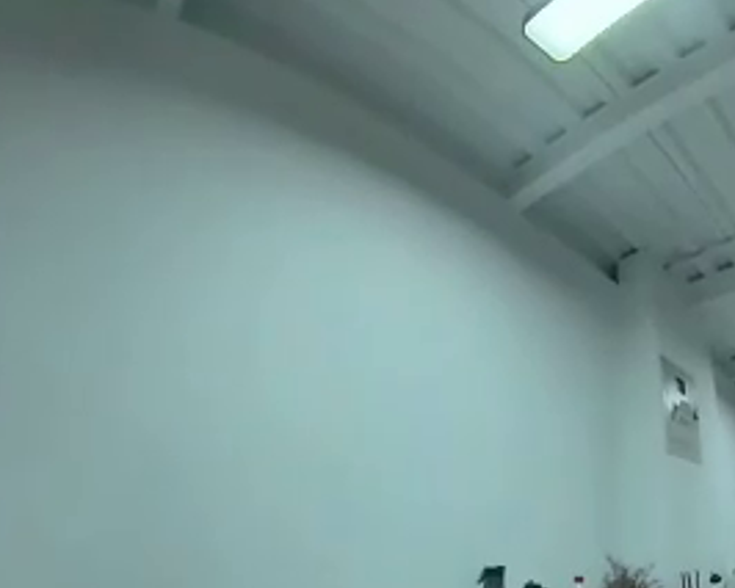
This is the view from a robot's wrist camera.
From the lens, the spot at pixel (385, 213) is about 5 ft away.
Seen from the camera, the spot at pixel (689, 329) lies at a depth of 7 ft.
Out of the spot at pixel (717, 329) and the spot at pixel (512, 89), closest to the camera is the spot at pixel (512, 89).
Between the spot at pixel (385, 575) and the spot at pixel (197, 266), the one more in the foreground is the spot at pixel (385, 575).
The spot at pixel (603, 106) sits 6 ft from the camera.
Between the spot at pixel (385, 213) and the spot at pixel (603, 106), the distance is 3 ft.
